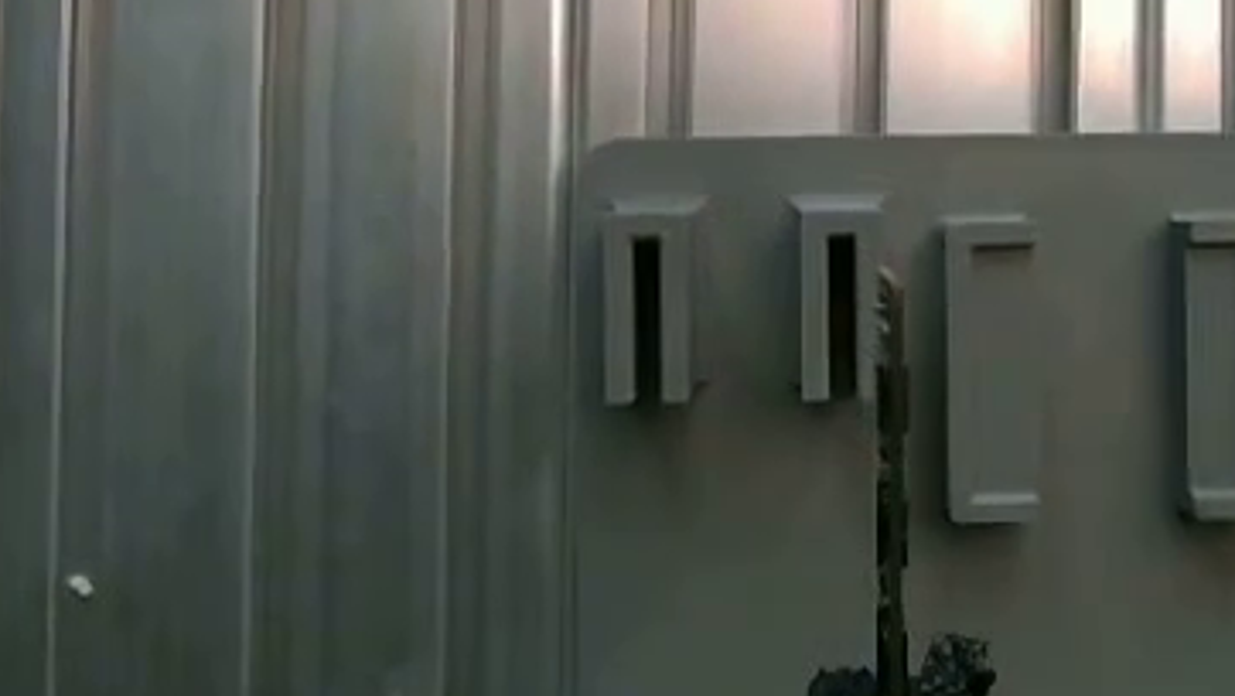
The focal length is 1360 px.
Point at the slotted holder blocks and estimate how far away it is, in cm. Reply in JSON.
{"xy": [991, 366], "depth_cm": 26.5}
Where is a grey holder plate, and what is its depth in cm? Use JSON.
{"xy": [1110, 619], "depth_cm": 27.2}
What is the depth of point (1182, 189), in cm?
27.4
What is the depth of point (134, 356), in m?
0.274
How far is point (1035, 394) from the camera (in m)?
0.266
